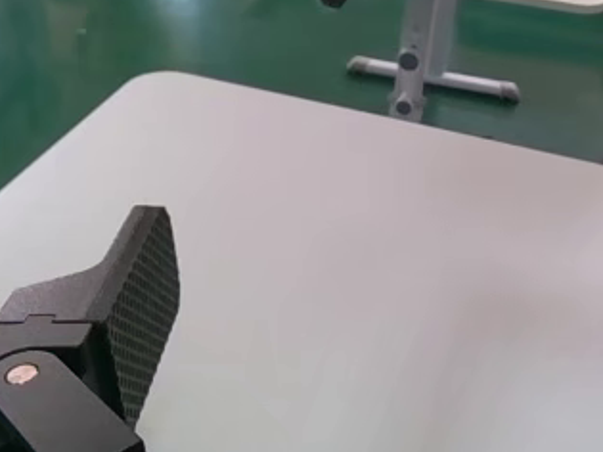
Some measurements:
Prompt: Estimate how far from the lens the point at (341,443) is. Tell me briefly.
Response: Roughly 0.58 m from the viewpoint.

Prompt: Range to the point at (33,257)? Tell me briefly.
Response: Around 0.73 m.

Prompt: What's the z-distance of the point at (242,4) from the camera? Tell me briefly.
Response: About 3.04 m.

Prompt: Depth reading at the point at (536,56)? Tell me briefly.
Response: The camera is 2.94 m from the point at (536,56).

